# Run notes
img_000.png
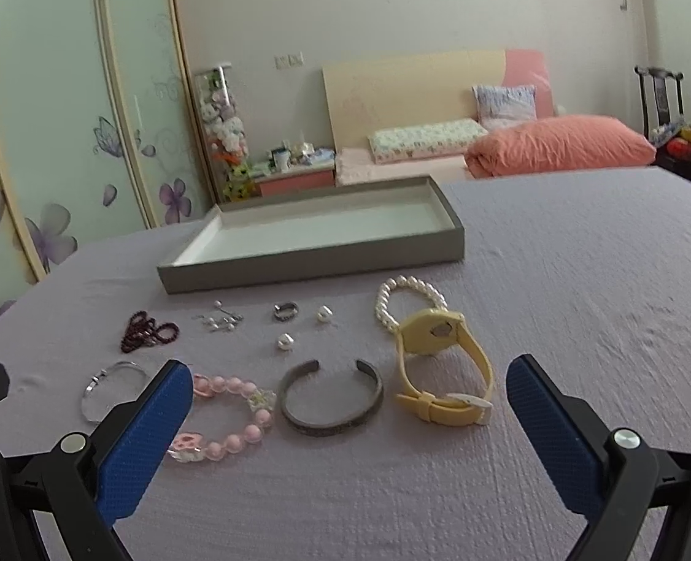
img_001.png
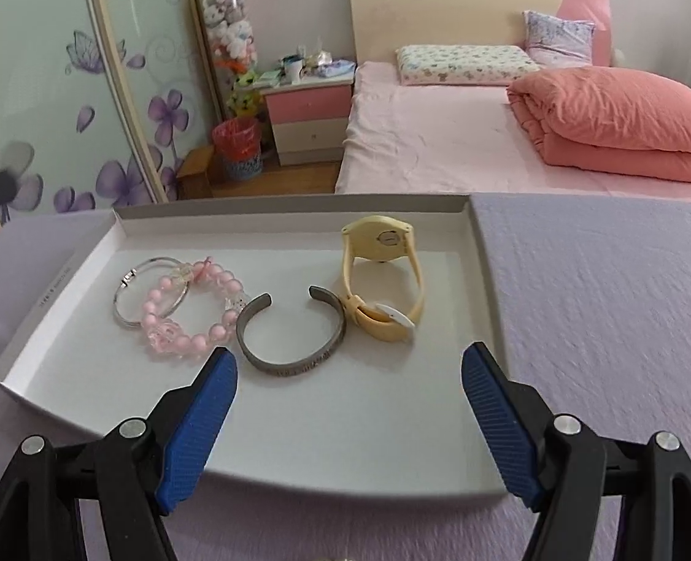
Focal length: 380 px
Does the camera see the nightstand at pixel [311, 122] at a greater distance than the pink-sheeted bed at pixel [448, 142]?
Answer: yes
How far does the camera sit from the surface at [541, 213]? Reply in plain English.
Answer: The depth of the surface at [541, 213] is 29.3 cm.
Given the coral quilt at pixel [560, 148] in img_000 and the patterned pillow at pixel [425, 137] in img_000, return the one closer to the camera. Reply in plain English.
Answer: Of the coral quilt at pixel [560, 148] in img_000 and the patterned pillow at pixel [425, 137] in img_000, nearest the camera position is the coral quilt.
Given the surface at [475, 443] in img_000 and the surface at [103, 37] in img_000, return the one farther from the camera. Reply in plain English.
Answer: Between the surface at [103, 37] in img_000 and the surface at [475, 443] in img_000, the one that lies farther from the camera is the surface at [103, 37] in img_000.
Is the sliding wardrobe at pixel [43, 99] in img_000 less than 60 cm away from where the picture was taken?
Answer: no
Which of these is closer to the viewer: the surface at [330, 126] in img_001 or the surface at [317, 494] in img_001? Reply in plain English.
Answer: For the surface at [330, 126] in img_001 versus the surface at [317, 494] in img_001, closer to the camera is the surface at [317, 494] in img_001.
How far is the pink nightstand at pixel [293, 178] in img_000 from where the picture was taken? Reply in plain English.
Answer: Looking through the camera, the pink nightstand at pixel [293, 178] in img_000 is about 208.9 cm away.
